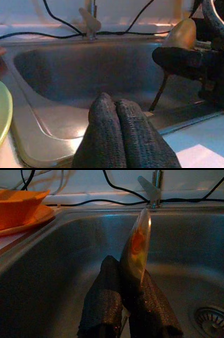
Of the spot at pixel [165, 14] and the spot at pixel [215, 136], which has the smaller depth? the spot at pixel [215, 136]
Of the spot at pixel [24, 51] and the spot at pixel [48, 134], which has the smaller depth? the spot at pixel [48, 134]
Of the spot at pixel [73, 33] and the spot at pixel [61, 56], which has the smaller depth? the spot at pixel [61, 56]
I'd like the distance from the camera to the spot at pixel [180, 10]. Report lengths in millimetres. 753 mm
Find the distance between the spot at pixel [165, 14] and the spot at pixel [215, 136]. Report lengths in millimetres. 600 mm
